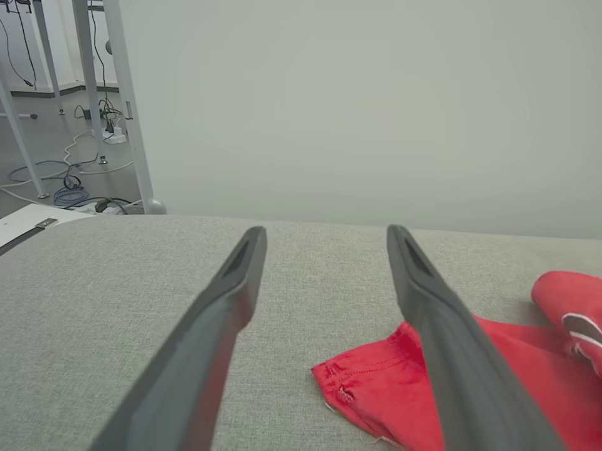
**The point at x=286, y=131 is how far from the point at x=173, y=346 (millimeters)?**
566

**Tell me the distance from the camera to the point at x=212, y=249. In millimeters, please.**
365

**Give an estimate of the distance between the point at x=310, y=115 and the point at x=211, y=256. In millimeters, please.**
348

